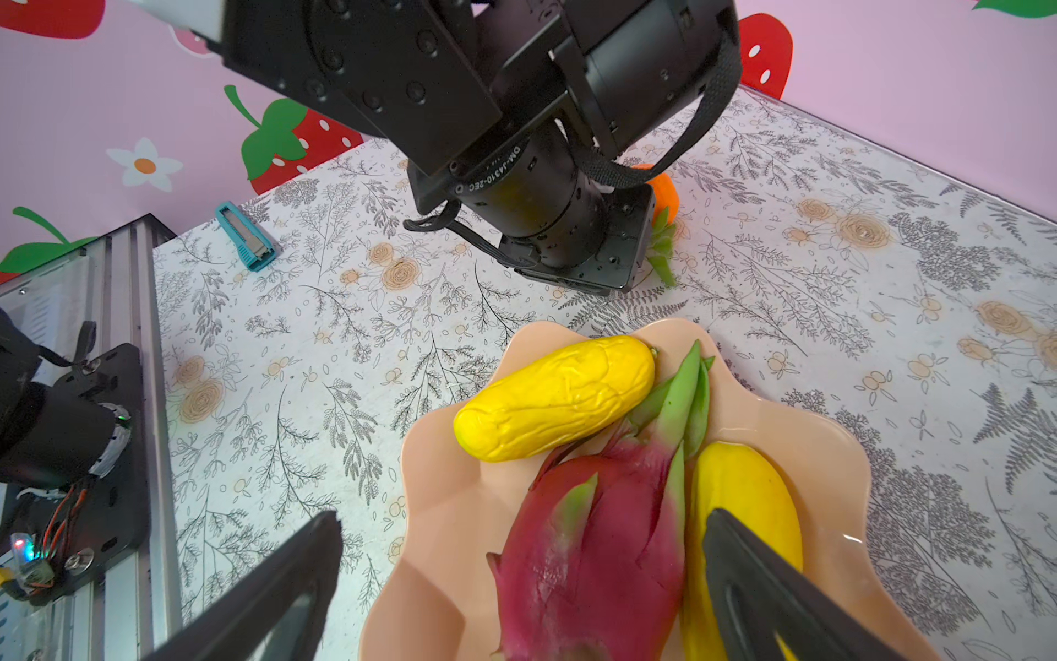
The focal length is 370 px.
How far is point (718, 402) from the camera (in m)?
0.23
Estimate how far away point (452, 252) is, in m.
0.39
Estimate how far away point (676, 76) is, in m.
0.14
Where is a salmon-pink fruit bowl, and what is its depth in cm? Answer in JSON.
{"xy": [435, 616], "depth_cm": 19.4}
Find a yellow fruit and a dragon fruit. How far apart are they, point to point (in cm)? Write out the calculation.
Yellow fruit: at (545, 407), depth ≈ 20.4 cm
Dragon fruit: at (589, 565), depth ≈ 15.5 cm
Difference in the image plane ≈ 5.4 cm
Depth difference = 20.4 − 15.5 = 4.9 cm
Straight-line distance = √(difference in the image plane² + depth difference²) = √(5.4² + 4.9²) = 7.3 cm
